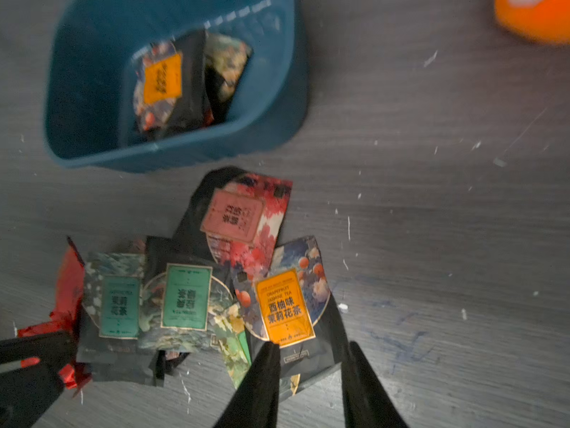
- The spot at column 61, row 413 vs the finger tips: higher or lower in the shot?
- lower
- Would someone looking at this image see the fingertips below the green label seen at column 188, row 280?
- yes
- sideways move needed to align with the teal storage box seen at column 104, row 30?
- left 218 millimeters
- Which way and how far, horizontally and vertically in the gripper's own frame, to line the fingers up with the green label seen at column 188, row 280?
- left 110 millimeters and down 48 millimeters
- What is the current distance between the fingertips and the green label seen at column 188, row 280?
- approximately 152 millimeters
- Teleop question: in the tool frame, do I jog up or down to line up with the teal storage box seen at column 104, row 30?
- up
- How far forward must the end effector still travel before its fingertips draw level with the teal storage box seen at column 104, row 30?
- approximately 231 millimeters
